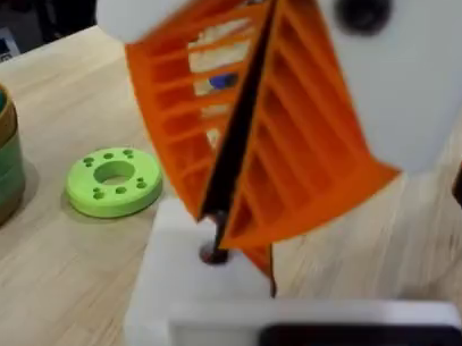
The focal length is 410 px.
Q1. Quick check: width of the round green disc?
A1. Best guess: 85mm.

